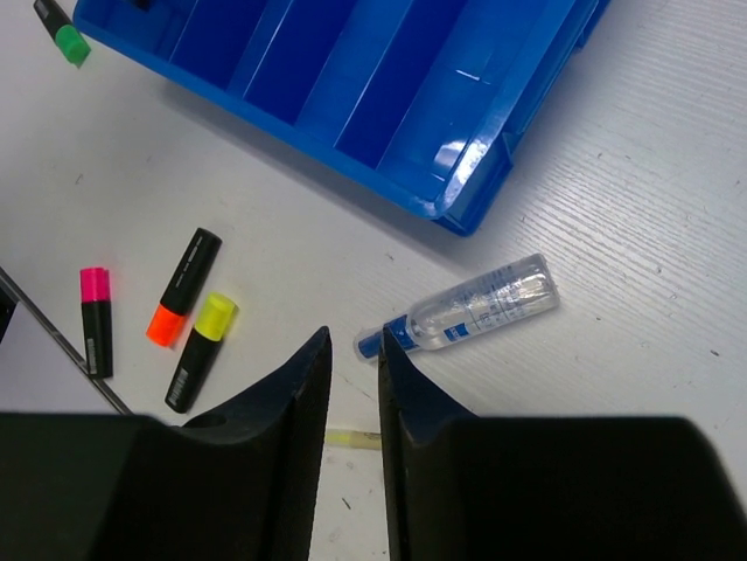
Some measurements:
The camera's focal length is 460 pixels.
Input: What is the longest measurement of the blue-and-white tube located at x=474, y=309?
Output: The physical length of the blue-and-white tube located at x=474, y=309 comes to roughly 5.2 inches.
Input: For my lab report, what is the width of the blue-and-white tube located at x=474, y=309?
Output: The breadth of the blue-and-white tube located at x=474, y=309 is about 1.3 inches.
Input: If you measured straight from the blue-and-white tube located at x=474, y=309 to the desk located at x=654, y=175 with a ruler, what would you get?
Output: The straight-line distance between the blue-and-white tube located at x=474, y=309 and the desk located at x=654, y=175 is 5.1 inches.
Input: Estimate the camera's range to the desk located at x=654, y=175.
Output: The distance between the lens and the desk located at x=654, y=175 is 10.3 inches.
